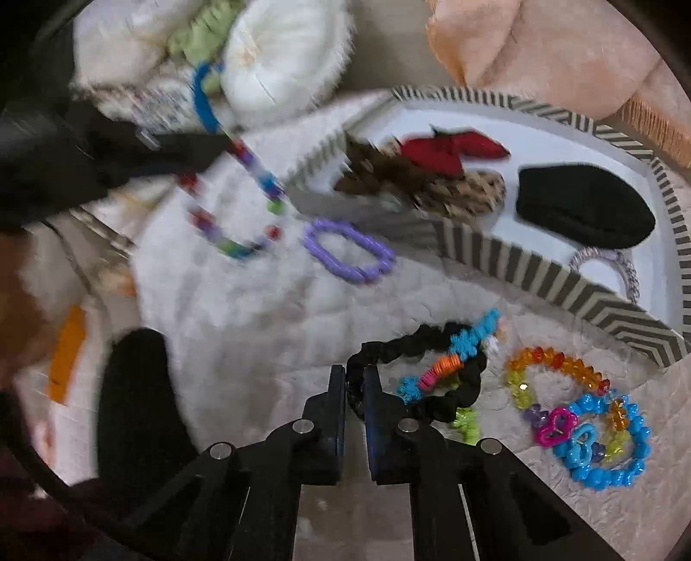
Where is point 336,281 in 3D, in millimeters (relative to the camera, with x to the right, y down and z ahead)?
(-8, -17, 181)

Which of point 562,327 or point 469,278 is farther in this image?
point 469,278

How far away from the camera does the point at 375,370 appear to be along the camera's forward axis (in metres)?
0.111

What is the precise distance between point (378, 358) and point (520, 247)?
0.089 meters

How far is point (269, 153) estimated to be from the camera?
1.188 feet

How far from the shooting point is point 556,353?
0.104m

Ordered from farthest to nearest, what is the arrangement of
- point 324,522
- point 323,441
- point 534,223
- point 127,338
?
point 127,338, point 534,223, point 324,522, point 323,441

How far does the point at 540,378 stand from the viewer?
0.343 feet

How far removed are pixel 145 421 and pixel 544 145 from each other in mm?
458

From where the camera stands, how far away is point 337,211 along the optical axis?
0.185m

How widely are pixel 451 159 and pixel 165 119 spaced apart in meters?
0.713

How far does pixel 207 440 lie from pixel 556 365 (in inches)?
8.81

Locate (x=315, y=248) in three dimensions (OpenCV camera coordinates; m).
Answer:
(-0.024, -0.044, 0.198)

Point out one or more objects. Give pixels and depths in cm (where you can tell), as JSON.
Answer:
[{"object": "purple bead bracelet", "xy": [348, 253]}, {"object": "black braided band", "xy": [415, 337]}, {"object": "tray wall", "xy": [518, 268], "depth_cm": 11.3}]

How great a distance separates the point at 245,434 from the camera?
0.484 ft

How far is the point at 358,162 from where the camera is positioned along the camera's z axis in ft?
0.565

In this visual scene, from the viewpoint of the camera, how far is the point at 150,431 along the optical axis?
168 millimetres

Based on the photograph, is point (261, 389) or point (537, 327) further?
point (261, 389)
